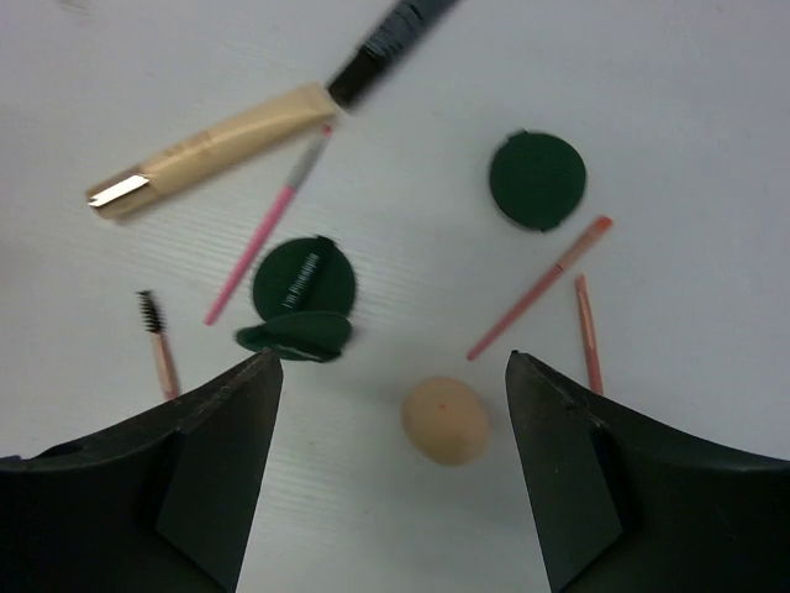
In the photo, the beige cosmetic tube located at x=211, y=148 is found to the left of the gripper.
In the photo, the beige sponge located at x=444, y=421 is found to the right of the gripper.
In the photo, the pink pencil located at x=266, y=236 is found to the left of the gripper.
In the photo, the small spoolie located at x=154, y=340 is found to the left of the gripper.
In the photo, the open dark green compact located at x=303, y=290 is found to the left of the gripper.
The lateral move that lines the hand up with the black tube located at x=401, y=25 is 0.004 metres right.
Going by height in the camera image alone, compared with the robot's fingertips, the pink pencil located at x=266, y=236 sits higher.
